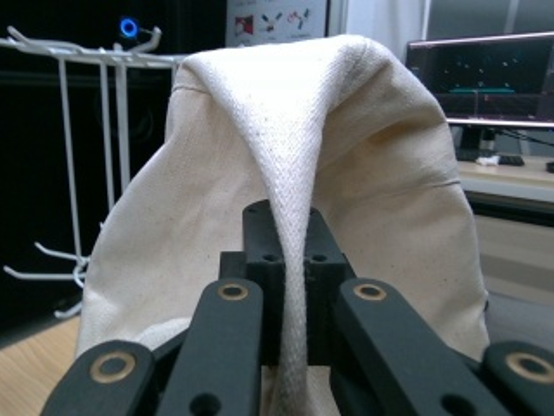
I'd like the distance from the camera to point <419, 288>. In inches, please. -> 6.6 in
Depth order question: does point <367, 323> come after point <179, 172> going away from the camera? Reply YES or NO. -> NO
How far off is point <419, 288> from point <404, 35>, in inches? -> 69.3 in
